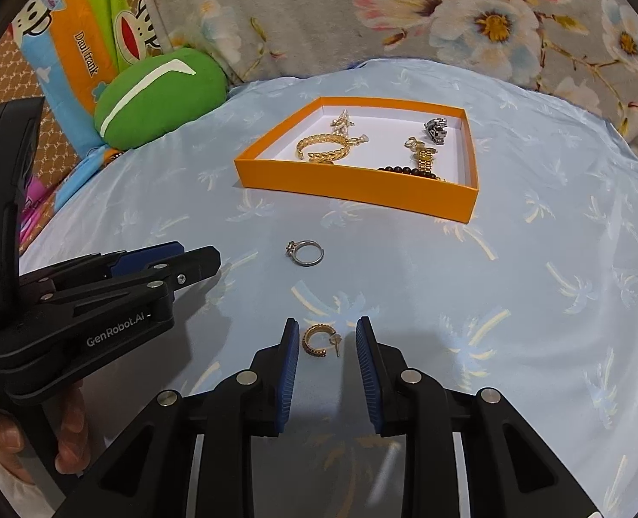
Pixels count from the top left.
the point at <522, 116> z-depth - 10.7 inches
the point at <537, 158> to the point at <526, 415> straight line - 11.7 inches
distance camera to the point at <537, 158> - 8.9 inches
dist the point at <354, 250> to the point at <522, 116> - 14.6 inches
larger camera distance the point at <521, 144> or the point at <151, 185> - the point at <151, 185>
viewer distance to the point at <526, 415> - 3.3 inches
